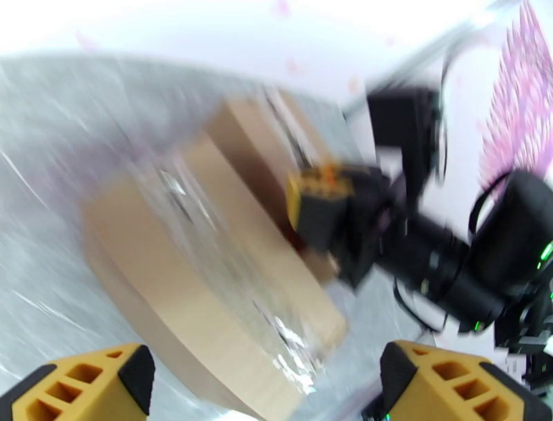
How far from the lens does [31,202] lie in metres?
0.264

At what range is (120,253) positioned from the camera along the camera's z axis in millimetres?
176

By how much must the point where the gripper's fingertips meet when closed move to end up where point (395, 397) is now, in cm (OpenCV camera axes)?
(4.0, 1.2, -1.4)

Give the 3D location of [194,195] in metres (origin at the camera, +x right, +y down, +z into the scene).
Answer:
(-0.060, -0.017, 0.228)

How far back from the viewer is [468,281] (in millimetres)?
155

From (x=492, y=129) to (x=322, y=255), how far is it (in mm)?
707

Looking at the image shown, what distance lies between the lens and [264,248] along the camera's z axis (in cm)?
25.0

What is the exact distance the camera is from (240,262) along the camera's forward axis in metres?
0.230

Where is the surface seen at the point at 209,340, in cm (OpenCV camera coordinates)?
(-4.3, 8.6, 18.9)

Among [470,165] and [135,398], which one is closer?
[135,398]

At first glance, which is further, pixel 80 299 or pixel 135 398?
pixel 80 299

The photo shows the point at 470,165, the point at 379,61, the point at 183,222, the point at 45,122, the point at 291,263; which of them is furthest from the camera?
the point at 379,61

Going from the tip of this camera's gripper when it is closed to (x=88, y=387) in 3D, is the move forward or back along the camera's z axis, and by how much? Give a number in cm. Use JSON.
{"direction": "back", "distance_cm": 3.5}

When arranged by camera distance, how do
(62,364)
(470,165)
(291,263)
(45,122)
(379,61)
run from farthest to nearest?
(379,61), (470,165), (45,122), (291,263), (62,364)

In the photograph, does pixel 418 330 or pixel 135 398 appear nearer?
pixel 135 398

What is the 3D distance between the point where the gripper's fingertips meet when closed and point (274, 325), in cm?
14.1

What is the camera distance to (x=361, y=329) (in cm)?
52.8

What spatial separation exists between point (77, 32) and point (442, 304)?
24.05 inches

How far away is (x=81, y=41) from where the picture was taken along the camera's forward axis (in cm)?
35.0

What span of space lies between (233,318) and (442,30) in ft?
2.903

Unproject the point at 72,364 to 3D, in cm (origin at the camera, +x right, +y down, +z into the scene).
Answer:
(-6.0, 4.5, 6.3)

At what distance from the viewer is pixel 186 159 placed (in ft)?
0.770

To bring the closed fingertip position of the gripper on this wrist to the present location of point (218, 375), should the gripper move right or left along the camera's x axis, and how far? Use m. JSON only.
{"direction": "left", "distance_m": 0.039}

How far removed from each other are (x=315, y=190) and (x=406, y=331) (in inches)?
23.95

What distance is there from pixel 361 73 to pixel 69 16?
2.444 ft

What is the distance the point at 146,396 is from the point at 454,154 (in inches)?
32.99

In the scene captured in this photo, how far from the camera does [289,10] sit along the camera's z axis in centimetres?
46.5
